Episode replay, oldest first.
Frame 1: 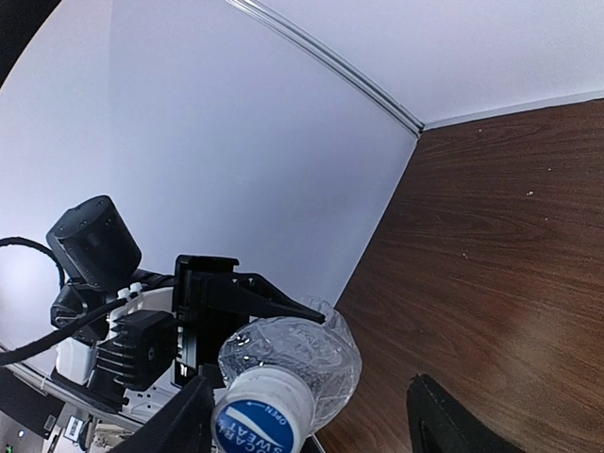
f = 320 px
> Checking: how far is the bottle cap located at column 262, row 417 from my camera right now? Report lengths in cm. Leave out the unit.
7.4
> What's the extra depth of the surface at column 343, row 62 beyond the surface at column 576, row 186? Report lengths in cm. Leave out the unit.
36.9
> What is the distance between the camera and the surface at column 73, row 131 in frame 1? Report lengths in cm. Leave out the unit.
52.9
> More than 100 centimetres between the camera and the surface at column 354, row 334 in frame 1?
no
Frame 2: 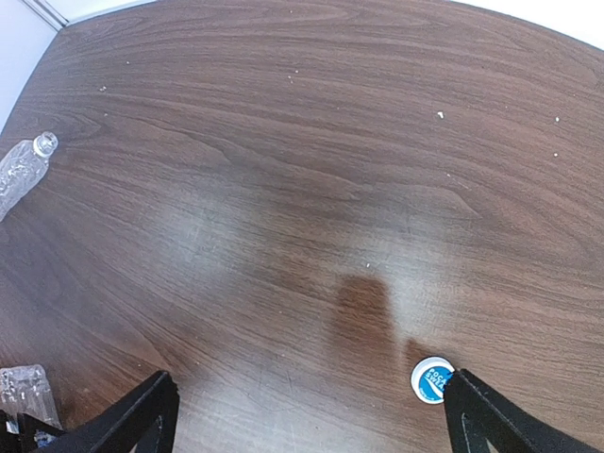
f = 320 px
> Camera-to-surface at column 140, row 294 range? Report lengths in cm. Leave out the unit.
25.7
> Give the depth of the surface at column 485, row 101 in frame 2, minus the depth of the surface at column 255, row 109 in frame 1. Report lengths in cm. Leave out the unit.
-42.8
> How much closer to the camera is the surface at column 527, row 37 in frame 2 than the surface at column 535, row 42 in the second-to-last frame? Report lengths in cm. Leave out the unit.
10.7
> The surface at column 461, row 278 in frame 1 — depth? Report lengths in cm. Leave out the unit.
43.8
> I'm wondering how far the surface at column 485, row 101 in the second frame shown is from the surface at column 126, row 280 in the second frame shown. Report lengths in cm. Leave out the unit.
35.8
